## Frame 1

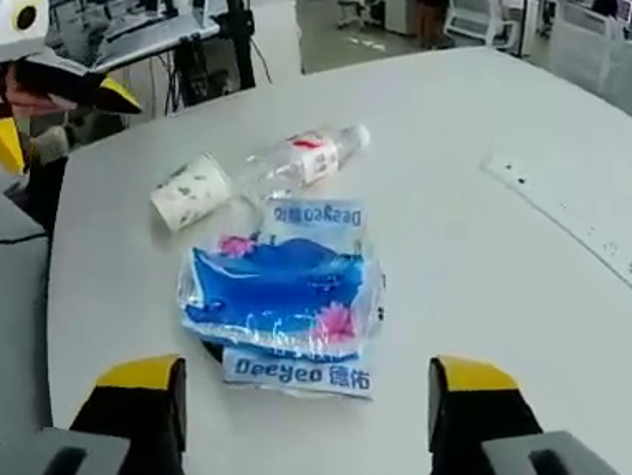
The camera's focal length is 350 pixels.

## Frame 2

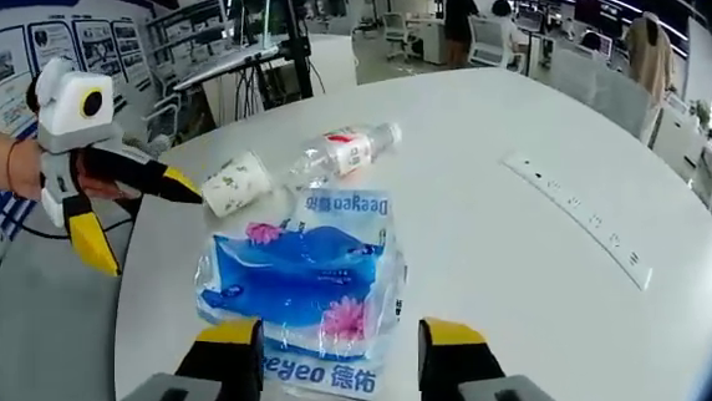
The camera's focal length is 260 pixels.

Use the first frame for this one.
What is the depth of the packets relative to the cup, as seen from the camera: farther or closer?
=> closer
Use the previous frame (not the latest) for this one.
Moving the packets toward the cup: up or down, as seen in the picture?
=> up
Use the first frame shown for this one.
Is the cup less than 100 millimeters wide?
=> yes
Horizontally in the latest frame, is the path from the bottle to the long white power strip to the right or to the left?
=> right
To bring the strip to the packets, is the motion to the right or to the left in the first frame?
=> left
